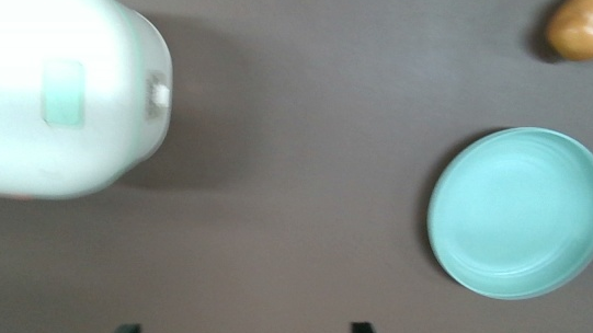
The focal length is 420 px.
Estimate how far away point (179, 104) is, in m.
0.465
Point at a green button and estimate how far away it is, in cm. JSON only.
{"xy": [64, 75], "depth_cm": 27.8}
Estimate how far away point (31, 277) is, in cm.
50.9
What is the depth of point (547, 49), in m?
0.452
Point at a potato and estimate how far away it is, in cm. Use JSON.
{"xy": [584, 31], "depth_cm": 40.4}
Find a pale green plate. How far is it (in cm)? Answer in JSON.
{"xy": [521, 204], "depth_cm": 48.0}
